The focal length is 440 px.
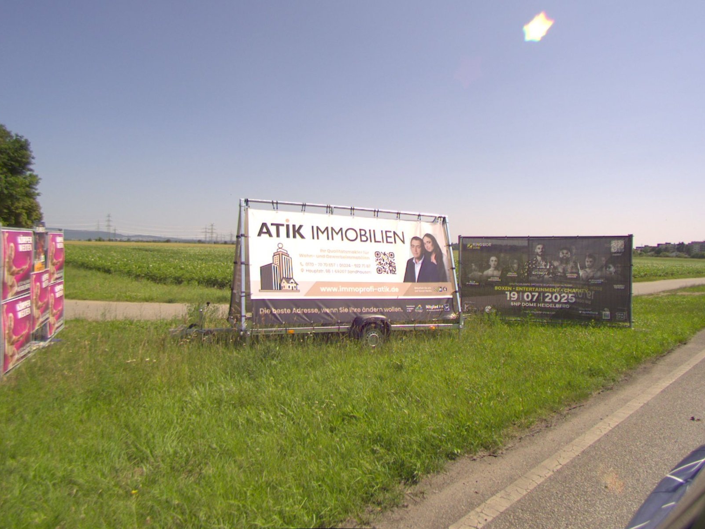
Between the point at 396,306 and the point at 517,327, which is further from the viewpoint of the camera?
the point at 517,327

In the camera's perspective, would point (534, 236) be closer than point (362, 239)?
No

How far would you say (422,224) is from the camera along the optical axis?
8289 mm

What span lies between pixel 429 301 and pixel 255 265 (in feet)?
10.3

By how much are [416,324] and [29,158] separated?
48.8 metres

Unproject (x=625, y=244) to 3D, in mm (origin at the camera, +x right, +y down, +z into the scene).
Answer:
(5587, -391, 9280)

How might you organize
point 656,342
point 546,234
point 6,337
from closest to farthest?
point 6,337 → point 656,342 → point 546,234

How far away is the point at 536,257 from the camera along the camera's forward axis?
9.84m

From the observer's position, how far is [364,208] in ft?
25.4

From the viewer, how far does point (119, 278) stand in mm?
18509

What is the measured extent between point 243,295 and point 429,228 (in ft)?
11.9

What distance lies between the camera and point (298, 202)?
726cm

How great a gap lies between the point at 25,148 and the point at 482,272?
49.3 metres

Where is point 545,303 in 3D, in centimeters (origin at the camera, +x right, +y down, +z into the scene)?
(421, 82, 982)

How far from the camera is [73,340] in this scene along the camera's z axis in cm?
677

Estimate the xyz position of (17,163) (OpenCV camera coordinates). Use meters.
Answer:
(-32.41, -9.44, 40.57)

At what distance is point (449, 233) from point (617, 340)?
3.22 m

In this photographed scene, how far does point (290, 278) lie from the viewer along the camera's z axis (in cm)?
690

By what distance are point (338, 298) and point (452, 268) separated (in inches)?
98.1

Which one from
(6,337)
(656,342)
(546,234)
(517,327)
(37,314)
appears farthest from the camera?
(546,234)

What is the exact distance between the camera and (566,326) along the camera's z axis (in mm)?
8871

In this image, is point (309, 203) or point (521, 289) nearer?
point (309, 203)

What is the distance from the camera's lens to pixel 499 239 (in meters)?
10.1
